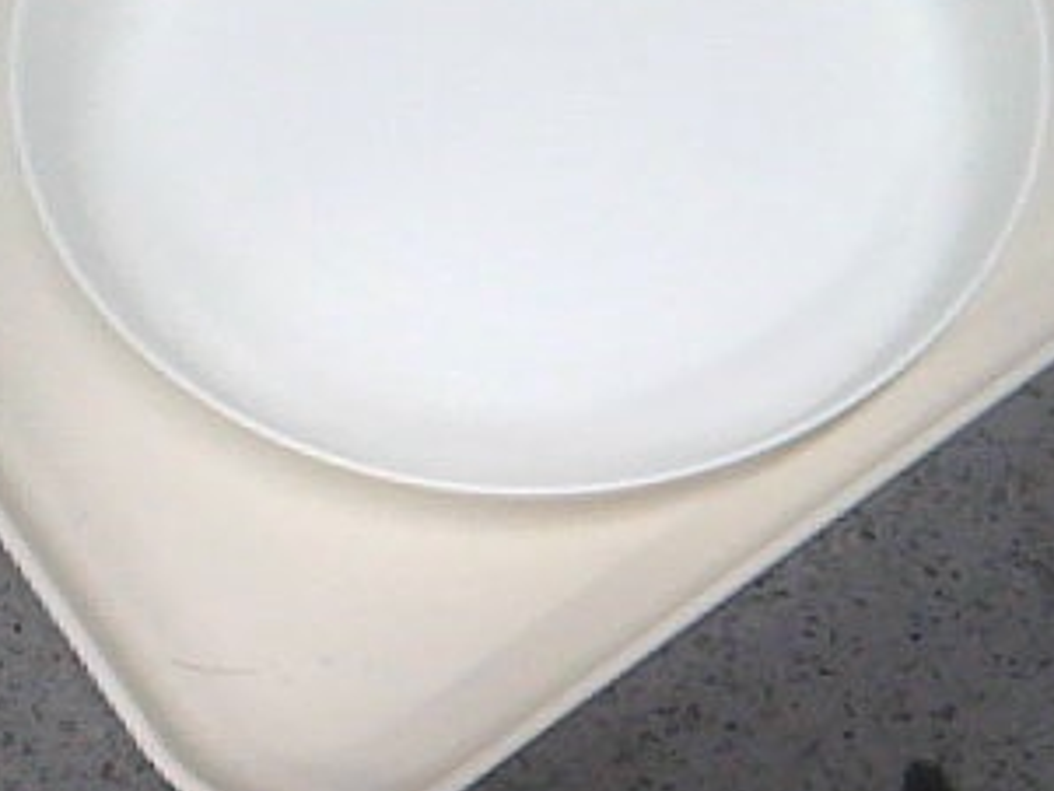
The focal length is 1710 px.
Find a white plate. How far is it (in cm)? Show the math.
Location: (509, 134)
Edges: (19, 138), (1038, 138)
Span in the image = 1038 − 19 = 1019 px
Actual span ≈ 18.0 cm
Distance from the camera = focal length × actual span / span in the image = 1710 × 18.0 / 1019 = 30.2 cm
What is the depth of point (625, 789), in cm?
27.4
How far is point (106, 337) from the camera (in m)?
0.31
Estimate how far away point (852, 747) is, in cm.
27.7
